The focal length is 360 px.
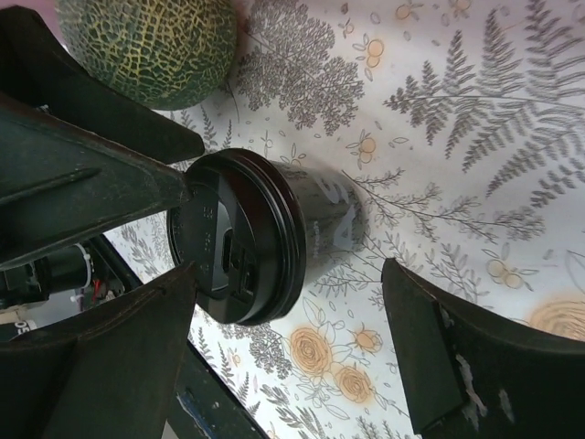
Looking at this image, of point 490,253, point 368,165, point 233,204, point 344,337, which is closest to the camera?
point 233,204

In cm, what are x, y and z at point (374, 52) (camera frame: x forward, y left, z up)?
(22.5, -5.1, 10.8)

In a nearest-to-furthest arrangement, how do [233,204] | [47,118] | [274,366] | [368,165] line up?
1. [47,118]
2. [233,204]
3. [368,165]
4. [274,366]

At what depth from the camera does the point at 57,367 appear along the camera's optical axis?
61 mm

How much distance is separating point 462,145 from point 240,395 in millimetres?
292

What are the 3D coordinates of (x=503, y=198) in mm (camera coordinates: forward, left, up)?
(190, -112, 13)

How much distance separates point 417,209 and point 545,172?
67mm

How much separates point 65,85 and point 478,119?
228 mm

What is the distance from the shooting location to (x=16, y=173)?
0.428ft

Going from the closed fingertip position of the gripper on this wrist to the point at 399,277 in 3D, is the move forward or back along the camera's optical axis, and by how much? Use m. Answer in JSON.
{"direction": "back", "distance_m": 0.025}

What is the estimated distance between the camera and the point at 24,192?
0.130 m

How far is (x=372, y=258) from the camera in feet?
0.792

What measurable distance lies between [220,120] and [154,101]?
0.075m

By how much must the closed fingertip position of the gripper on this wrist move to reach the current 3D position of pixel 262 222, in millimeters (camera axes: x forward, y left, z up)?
(5, 11, 19)

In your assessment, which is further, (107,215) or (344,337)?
(344,337)

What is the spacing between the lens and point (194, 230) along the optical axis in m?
0.185

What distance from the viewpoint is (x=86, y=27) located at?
21.4 centimetres

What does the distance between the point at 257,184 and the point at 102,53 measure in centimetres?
14.8

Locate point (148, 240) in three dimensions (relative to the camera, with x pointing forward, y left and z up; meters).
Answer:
(0.415, 0.167, -0.020)

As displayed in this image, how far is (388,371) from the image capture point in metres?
0.244

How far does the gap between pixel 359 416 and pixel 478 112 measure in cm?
22.0

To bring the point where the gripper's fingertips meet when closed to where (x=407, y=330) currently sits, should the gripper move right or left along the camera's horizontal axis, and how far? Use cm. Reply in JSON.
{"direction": "right", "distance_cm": 3.9}

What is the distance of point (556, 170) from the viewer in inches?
6.86

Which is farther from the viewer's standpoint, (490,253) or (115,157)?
(490,253)

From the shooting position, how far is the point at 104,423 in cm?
7.7

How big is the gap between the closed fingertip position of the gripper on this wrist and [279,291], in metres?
0.018

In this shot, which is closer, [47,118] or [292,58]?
[47,118]
